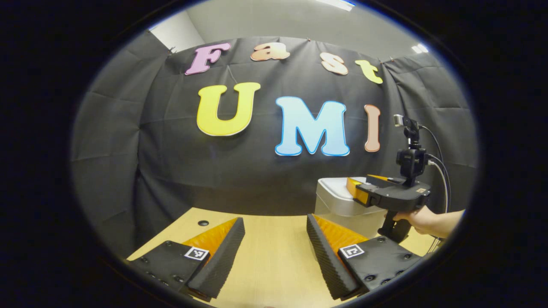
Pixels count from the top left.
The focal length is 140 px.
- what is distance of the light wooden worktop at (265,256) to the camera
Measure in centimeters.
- 36.7 cm
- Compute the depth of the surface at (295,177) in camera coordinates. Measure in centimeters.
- 69.4 cm
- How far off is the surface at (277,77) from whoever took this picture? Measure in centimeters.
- 66.9 cm
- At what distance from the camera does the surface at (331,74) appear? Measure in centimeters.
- 67.3 cm
